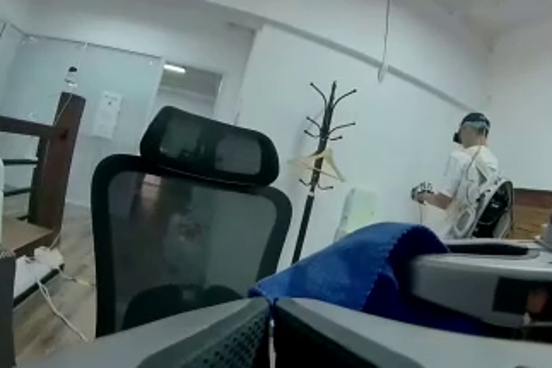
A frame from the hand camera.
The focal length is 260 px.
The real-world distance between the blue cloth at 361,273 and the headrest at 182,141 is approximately 22.3 inches.
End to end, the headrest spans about 13.3 inches.
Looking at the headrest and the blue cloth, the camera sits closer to the blue cloth.
